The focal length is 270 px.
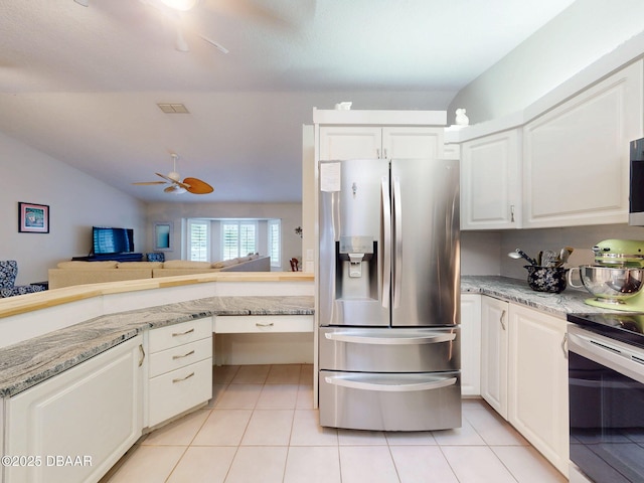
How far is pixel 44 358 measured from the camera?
1090 millimetres

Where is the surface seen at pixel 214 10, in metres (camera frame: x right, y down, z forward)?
(-0.75, -1.61, 1.89)

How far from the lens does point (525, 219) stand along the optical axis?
6.20 ft

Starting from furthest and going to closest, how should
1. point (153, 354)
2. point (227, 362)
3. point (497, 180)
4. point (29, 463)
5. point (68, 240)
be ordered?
1. point (68, 240)
2. point (227, 362)
3. point (497, 180)
4. point (153, 354)
5. point (29, 463)

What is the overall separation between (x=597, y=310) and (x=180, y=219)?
29.1ft

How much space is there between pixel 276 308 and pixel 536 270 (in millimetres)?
1729

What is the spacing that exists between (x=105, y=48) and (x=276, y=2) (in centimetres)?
164

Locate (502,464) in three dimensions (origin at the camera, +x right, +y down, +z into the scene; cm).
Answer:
(97, 119, 145)

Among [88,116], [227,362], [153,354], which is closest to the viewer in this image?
[153,354]

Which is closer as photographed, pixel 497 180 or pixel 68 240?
pixel 497 180

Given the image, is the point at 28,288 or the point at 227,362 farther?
the point at 28,288

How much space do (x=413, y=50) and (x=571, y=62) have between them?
1073 mm

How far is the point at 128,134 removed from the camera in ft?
14.5

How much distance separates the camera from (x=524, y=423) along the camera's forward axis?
4.95ft

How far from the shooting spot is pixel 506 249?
95.4 inches

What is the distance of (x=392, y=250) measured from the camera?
159 cm

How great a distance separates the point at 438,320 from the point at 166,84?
3.54 m

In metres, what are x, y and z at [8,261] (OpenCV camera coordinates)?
(-4.88, 0.31, 4.22)

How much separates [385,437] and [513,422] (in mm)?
748

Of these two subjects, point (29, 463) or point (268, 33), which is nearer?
point (29, 463)

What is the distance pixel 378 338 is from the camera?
1.59 m

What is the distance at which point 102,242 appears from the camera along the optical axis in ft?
20.9

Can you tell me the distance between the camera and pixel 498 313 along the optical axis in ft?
5.60
